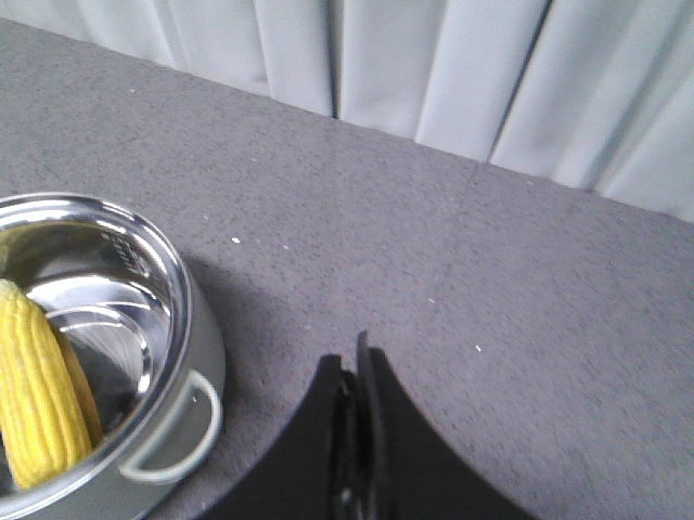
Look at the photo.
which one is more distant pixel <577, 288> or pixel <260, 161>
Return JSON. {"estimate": "pixel <260, 161>"}
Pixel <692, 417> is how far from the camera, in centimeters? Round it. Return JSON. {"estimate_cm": 47}
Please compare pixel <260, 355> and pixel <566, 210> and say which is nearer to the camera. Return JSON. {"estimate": "pixel <260, 355>"}
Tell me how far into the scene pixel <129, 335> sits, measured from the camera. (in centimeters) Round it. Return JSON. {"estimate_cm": 45}
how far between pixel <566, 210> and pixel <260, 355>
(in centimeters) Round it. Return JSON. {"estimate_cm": 37}
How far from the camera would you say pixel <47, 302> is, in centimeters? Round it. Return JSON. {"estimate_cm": 46}
